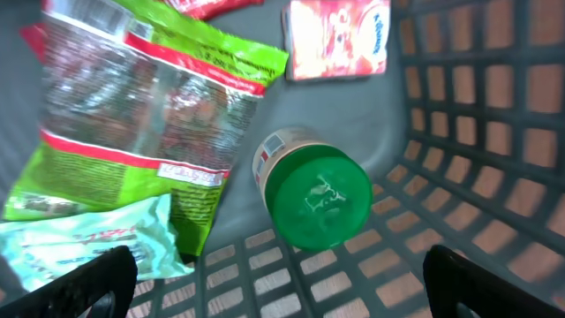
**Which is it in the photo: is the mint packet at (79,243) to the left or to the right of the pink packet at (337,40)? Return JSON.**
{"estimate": "left"}

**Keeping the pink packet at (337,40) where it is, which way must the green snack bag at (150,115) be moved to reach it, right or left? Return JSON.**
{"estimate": "right"}

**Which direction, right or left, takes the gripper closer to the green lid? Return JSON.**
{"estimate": "right"}

